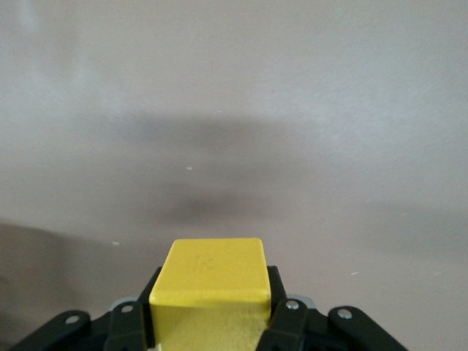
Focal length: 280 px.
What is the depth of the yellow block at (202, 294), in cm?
11.1
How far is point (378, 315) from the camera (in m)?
0.343
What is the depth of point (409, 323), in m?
0.339
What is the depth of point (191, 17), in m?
0.313
